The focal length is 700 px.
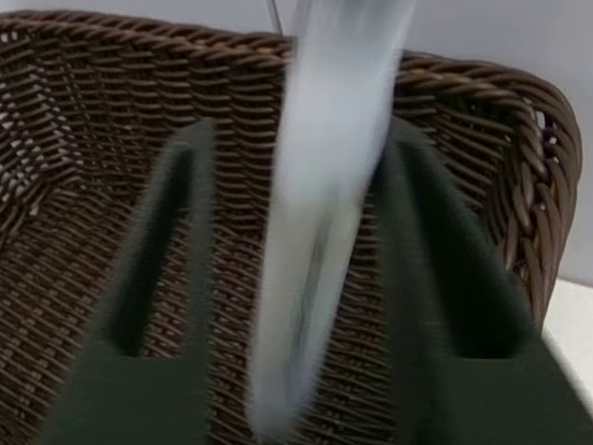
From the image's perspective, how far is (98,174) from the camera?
37.6cm

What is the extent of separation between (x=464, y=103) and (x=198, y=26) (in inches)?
4.68

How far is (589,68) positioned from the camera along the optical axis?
0.739 ft

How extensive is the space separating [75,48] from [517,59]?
0.647 ft

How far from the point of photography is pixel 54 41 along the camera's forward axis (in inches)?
12.56

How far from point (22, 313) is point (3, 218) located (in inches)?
2.34

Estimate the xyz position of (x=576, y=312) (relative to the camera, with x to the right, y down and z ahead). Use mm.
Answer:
(111, 35, 296)

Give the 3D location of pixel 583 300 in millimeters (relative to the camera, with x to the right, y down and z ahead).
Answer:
(115, 31, 298)

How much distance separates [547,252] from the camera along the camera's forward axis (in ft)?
0.615

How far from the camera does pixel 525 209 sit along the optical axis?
7.79 inches

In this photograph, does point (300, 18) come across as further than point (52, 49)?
No

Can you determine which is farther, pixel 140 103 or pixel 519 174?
pixel 140 103

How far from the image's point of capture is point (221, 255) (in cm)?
33.7

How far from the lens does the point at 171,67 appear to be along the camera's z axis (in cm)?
29.1

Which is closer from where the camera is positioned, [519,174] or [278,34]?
[519,174]

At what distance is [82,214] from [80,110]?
0.059m

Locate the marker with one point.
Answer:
(334, 144)

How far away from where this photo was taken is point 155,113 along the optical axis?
0.317 meters
